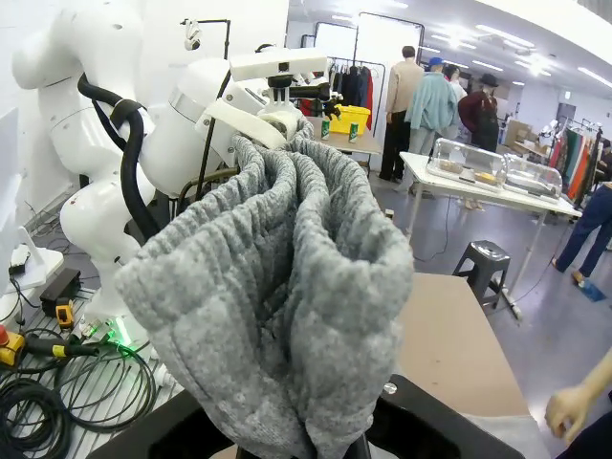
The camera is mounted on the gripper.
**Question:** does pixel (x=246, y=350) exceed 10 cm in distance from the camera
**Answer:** No.

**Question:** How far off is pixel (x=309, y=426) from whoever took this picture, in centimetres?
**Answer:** About 7.6 cm.

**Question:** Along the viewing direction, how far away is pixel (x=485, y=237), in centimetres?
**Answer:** About 317.6 cm.

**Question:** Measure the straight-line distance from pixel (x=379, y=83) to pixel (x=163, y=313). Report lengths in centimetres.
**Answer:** About 443.2 cm.

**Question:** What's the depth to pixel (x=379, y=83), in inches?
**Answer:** About 155.2 in.

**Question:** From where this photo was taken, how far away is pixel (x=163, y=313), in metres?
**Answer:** About 0.065 m.

